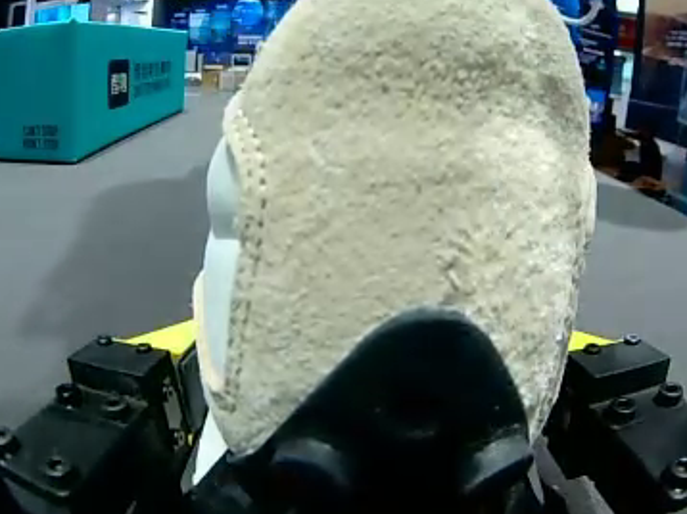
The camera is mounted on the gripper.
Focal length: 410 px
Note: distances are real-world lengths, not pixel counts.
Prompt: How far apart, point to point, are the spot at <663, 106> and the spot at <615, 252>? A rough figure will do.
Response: 4.66 m

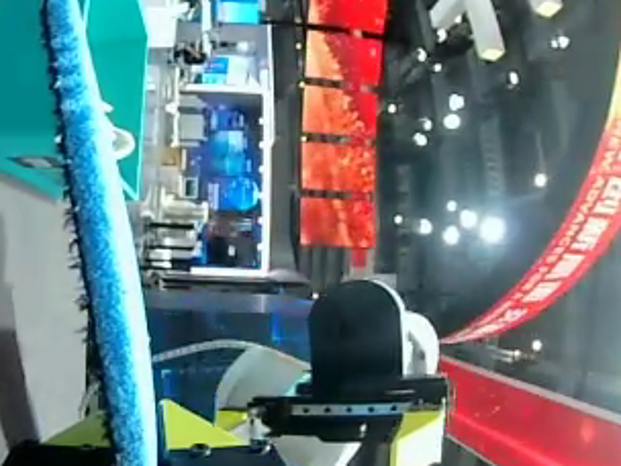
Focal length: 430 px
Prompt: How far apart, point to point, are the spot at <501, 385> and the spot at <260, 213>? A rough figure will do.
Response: 4.73 m

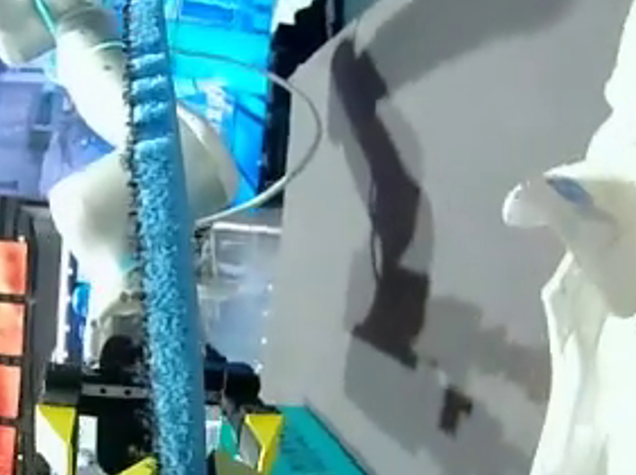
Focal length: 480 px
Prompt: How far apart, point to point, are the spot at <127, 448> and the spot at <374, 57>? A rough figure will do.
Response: 0.57 m

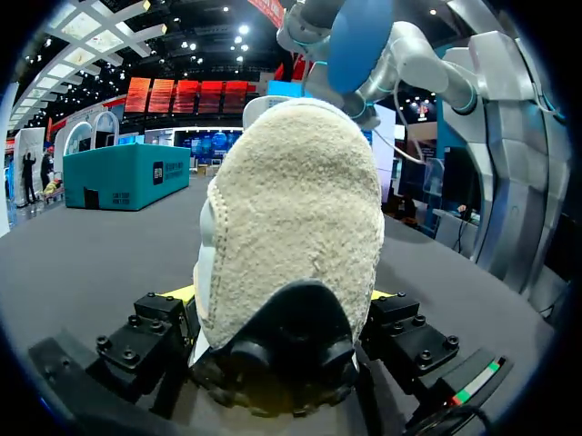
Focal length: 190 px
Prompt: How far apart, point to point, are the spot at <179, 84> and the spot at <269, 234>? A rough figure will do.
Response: 7.61 m

